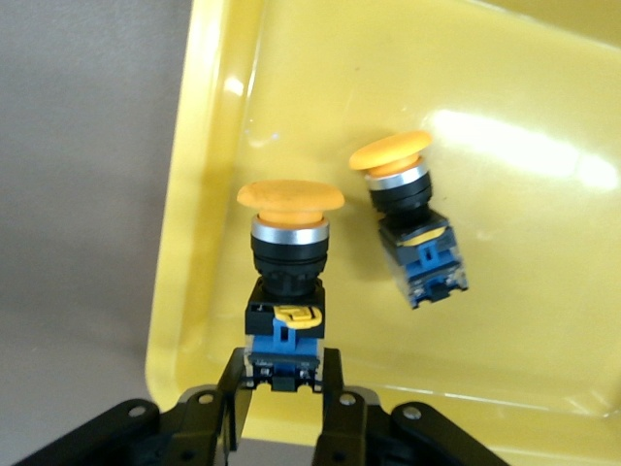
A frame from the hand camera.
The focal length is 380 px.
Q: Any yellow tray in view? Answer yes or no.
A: Yes.
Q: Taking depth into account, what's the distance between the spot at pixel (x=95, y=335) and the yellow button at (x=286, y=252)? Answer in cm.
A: Around 15 centimeters.
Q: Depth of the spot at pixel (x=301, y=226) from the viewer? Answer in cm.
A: Around 13 centimeters.
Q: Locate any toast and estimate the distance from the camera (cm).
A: I'd need a view that shows the toast, and this one doesn't.
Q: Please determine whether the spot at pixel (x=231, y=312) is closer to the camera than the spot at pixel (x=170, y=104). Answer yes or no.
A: No.
